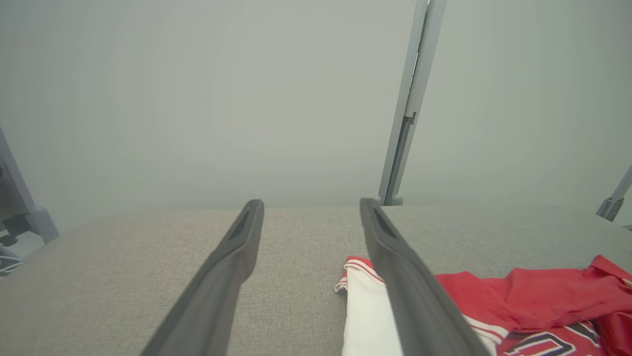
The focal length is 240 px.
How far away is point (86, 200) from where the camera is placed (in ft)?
2.029

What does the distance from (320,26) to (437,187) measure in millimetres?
590

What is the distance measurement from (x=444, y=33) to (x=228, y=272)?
75.3 cm

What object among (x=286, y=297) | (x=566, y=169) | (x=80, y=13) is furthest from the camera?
(x=566, y=169)

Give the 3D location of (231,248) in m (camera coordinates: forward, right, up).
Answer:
(0.079, -0.028, -0.020)

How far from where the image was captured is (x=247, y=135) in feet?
2.043

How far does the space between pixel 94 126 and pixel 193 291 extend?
0.712 m

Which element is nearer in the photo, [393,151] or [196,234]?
[196,234]

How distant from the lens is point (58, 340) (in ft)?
0.659

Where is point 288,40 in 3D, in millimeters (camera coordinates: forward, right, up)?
(547, -65, 343)

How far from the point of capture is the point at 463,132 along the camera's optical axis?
0.717 meters

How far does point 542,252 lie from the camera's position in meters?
0.356

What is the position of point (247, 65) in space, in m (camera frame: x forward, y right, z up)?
(0.555, -0.160, 0.289)

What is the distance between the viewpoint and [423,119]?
27.03 inches

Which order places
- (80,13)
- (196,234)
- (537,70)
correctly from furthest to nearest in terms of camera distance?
(537,70)
(80,13)
(196,234)

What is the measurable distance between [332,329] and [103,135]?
2.217ft

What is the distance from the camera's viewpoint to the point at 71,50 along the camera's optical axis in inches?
18.74

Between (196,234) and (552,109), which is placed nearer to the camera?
(196,234)

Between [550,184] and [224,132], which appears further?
[550,184]

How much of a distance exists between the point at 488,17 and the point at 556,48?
9.74 inches

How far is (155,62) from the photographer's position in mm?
518

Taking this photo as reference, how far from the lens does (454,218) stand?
434 mm

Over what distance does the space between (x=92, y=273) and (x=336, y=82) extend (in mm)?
589
